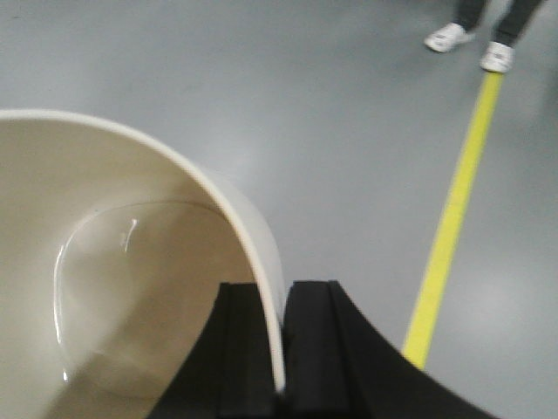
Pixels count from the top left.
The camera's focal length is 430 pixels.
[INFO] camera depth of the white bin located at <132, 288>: 18.1cm
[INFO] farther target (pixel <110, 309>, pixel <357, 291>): pixel <357, 291>
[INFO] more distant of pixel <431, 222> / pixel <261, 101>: pixel <261, 101>
